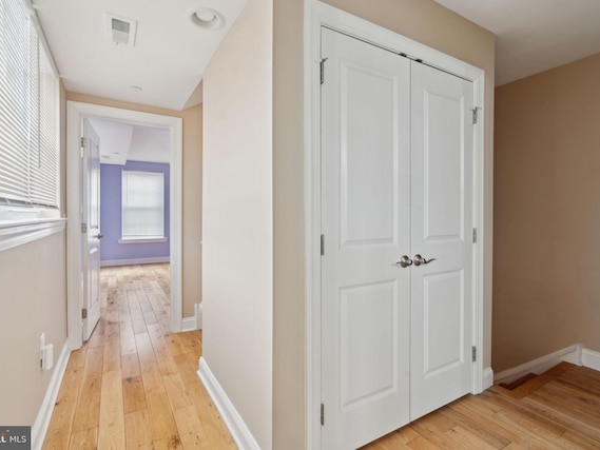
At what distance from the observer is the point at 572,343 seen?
9.10ft

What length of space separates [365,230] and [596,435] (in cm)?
174

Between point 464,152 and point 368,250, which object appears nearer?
point 368,250

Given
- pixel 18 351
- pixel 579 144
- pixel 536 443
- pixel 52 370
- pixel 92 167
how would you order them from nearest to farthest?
1. pixel 18 351
2. pixel 536 443
3. pixel 52 370
4. pixel 579 144
5. pixel 92 167

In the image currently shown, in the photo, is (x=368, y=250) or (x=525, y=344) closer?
(x=368, y=250)

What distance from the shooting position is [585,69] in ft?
8.66

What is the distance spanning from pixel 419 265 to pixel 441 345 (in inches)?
22.2

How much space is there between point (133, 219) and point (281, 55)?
7.32m

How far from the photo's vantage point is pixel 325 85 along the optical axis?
148 centimetres

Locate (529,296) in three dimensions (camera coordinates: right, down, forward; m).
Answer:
(2.20, 0.69, 3.05)

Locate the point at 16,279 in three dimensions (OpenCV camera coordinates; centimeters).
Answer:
(-126, 24, 138)

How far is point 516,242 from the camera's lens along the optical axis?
3121 millimetres

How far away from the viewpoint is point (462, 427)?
1815 mm

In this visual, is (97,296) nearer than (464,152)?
No

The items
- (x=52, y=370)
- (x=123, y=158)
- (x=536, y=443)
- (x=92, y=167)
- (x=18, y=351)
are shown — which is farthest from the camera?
(x=123, y=158)

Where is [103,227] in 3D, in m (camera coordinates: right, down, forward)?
(-4.50, 0.05, 7.16)

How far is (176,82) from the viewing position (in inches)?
104

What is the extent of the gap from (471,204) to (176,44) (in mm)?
2234

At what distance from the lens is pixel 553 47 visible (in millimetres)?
2440

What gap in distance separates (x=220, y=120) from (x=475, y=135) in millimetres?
1676

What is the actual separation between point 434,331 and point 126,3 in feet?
8.42

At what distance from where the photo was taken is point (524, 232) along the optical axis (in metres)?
3.06

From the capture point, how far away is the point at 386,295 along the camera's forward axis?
1.72 m
